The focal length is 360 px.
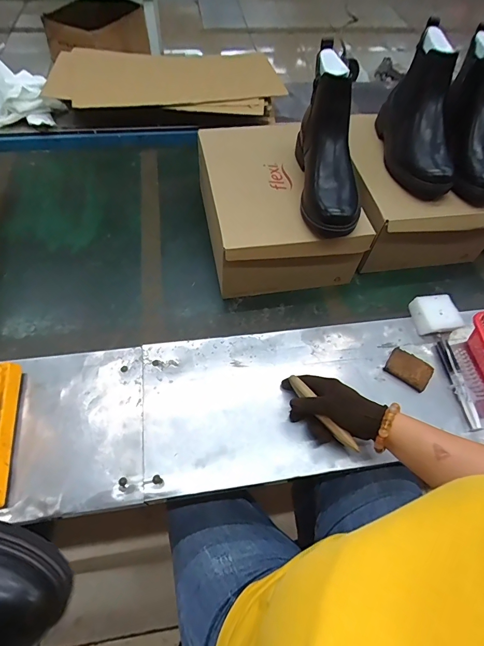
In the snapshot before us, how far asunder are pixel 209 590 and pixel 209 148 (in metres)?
0.711

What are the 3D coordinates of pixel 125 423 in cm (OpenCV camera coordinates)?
(-16.8, 14.6, 52.1)

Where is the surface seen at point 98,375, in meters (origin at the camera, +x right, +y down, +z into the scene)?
(-0.220, 0.081, 0.553)

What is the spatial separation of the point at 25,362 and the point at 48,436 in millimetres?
127

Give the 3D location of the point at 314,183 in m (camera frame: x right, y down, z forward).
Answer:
(0.116, -0.221, 0.573)

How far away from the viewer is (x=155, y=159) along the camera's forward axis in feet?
2.898

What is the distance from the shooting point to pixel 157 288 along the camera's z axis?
67.9 cm

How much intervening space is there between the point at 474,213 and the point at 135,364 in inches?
24.79

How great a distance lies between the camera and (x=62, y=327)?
2.057 ft

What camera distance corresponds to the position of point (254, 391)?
1.817ft

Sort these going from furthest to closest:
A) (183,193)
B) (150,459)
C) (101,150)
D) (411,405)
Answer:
(101,150), (183,193), (411,405), (150,459)

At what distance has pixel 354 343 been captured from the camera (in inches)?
23.82

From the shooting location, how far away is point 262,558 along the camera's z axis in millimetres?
483

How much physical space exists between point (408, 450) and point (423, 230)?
383mm

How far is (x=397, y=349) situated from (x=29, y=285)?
666mm

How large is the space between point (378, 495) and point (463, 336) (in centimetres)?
30.6

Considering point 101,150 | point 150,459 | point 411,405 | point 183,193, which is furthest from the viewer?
point 101,150

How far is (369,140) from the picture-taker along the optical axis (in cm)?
72.3

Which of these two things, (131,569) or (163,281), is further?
(131,569)

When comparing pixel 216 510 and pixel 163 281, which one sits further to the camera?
pixel 163 281

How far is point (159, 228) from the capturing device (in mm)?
755

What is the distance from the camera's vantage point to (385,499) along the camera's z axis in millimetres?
513

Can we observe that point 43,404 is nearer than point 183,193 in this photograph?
Yes
